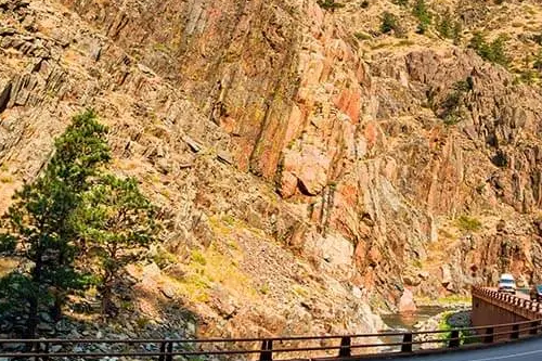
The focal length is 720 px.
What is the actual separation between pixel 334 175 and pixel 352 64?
1604cm

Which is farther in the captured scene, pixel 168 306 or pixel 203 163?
pixel 203 163

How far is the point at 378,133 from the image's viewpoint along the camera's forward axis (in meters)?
80.1

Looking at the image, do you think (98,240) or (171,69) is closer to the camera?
(98,240)

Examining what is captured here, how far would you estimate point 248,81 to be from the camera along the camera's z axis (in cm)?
6478

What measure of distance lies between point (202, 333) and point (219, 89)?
32.2 m

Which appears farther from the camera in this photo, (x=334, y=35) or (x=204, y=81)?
(x=334, y=35)

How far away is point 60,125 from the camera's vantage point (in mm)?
44912

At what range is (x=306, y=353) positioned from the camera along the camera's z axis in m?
42.0

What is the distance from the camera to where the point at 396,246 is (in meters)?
78.5

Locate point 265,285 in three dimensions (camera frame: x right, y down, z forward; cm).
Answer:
(-45, 634, 4488)

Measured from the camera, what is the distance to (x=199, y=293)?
3907cm

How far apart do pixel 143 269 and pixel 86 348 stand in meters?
8.82

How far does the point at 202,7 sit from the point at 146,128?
18.5m

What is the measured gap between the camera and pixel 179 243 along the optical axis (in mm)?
42227

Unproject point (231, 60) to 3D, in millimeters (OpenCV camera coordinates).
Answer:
(-3696, -11116, 65097)

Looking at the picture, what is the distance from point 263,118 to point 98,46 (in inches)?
657

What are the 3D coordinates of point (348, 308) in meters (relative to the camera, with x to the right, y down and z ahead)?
(5.28, 8.74, 51.35)

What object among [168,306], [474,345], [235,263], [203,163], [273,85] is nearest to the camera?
[474,345]

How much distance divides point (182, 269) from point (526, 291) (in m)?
54.5

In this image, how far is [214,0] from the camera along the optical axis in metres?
66.0

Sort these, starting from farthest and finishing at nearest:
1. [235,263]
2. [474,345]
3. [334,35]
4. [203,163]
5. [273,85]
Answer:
[334,35] > [273,85] > [203,163] > [235,263] > [474,345]

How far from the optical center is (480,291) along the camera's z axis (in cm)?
5693
